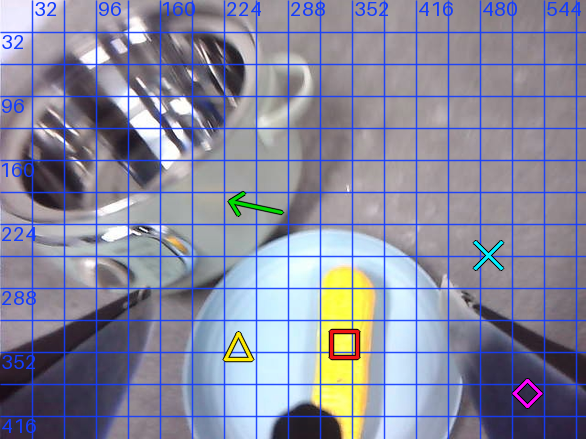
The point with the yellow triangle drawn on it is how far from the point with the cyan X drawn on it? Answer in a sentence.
The straight-line distance between the point with the cyan X drawn on it and the point with the yellow triangle drawn on it is 8.3 in.

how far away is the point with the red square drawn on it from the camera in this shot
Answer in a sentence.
The point with the red square drawn on it is at a depth of 10.9 in.

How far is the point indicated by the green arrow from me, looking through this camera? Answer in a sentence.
The estimated depth of the point indicated by the green arrow from the camera is 12.1 in.

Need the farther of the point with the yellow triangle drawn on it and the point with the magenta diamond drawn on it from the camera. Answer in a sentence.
In this photo, of the point with the yellow triangle drawn on it and the point with the magenta diamond drawn on it, the more distant one is the point with the yellow triangle drawn on it.

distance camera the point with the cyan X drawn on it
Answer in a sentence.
The image puts the point with the cyan X drawn on it at a depth of 12.9 in.

